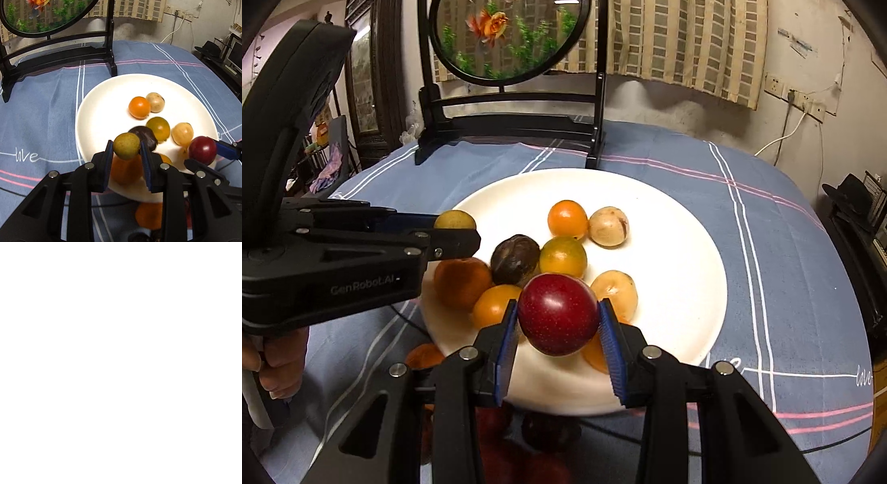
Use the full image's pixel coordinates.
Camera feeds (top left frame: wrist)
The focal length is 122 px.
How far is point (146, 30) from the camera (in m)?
0.85
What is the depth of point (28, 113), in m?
0.20
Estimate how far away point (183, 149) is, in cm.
18.6
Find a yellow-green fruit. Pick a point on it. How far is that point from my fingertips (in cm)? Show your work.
Where the fingertips would meet: at (126, 143), depth ≈ 13.1 cm
Yellow-green fruit: at (126, 145), depth ≈ 10.5 cm
Forward = object depth - fingertip depth = 10.5 - 13.1 = -2.6 cm
Right of the fingertips ≈ 0.1 cm
Down from the fingertips ≈ -0.5 cm
Straight-line distance = sqrt(forward^2 + right^2 + down^2) = sqrt((-2.6)^2 + 0.1^2 + (-0.5)^2) = 2.6 cm
